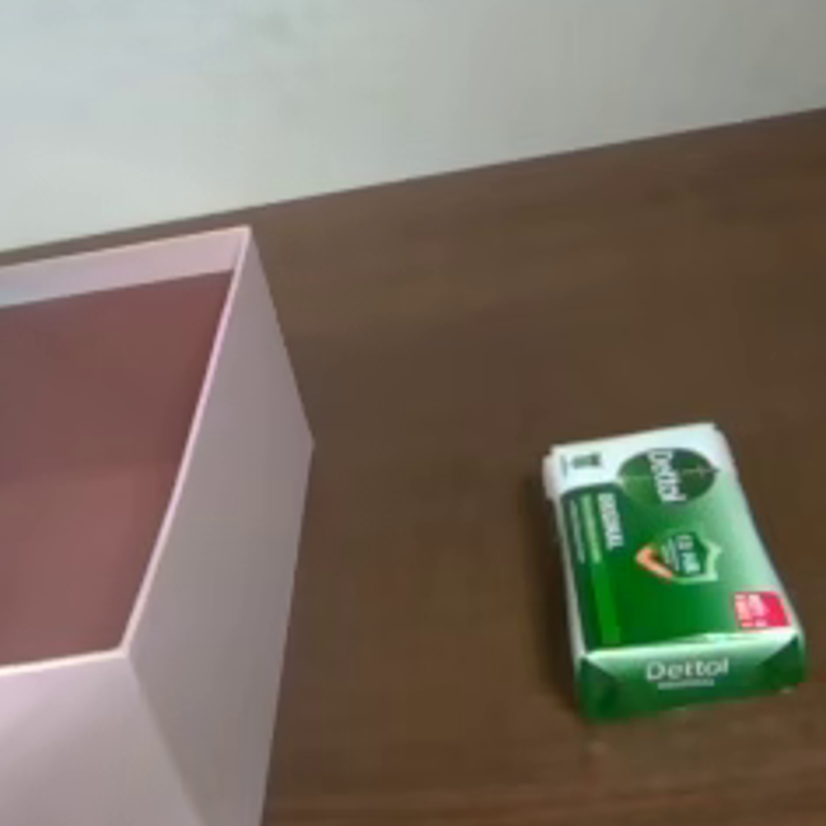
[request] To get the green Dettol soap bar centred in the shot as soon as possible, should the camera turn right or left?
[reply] right
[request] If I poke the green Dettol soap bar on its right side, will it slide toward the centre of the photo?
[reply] yes
